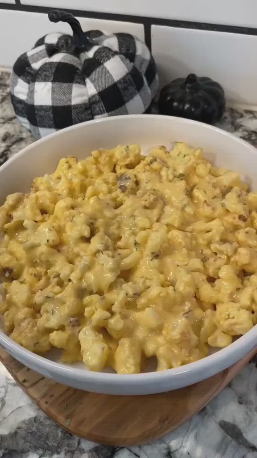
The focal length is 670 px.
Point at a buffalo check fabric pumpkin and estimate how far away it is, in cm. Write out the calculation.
Pixel: (81, 80)
Endpoints: (12, 94), (154, 65)
Span in the image = √((154 - 12)² + (94 - 65)²) = 145 px
Physical span ≈ 16.5 cm
Depth = focal length × physical span / span in the image = 670 × 16.5 / 145 = 76.2 cm
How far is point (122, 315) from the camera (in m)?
0.59
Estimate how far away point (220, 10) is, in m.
0.75
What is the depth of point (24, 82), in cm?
77.5
